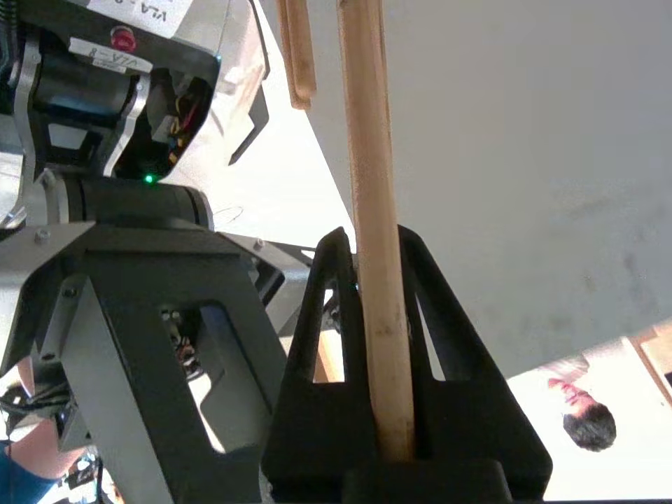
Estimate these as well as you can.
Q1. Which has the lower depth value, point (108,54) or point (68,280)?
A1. Point (68,280)

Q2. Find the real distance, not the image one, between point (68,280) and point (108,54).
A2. 351 millimetres

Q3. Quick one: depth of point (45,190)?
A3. 451 millimetres

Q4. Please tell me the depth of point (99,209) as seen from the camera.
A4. 459 millimetres

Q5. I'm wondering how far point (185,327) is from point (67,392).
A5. 137 millimetres

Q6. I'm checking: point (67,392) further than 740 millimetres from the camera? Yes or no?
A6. No

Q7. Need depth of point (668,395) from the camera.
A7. 1591 millimetres

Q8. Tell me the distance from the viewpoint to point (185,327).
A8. 525 millimetres

